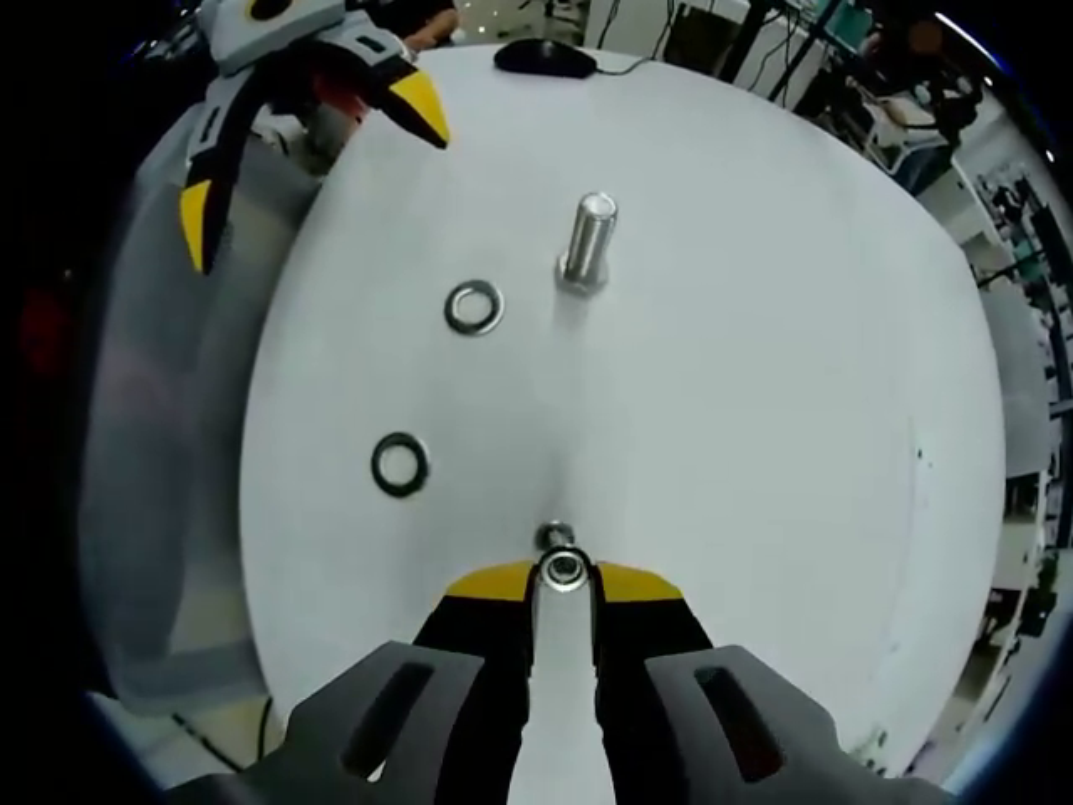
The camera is 18.9 centimetres above the work surface.
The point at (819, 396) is 0.0 centimetres above the work surface.
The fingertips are 5.5 centimetres off the work surface.
